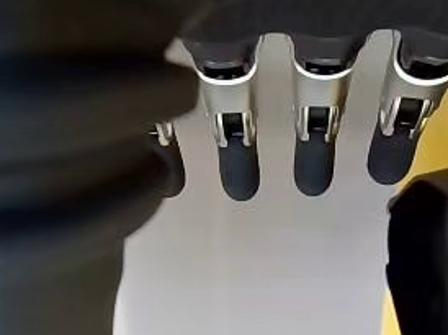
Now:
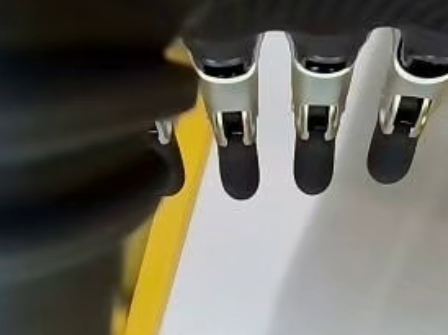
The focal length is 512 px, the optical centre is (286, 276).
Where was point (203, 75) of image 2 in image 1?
on the gripper
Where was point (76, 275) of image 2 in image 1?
on the gripper
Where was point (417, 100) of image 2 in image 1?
on the gripper
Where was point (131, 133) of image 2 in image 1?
on the gripper
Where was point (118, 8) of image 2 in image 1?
on the gripper
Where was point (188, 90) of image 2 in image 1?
on the gripper
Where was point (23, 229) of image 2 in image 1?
on the gripper
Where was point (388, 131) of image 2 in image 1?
on the gripper
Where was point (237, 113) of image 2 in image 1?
on the gripper
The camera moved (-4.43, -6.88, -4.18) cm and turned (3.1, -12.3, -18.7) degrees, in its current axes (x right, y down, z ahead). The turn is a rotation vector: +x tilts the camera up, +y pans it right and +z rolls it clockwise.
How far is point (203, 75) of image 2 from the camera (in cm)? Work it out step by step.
Match in image 1: it moves with the camera, so can't triangulate
Depth by eye ≈ 14.3 cm
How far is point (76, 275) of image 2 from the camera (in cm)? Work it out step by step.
Match in image 1: it moves with the camera, so can't triangulate
Depth by eye ≈ 6.0 cm
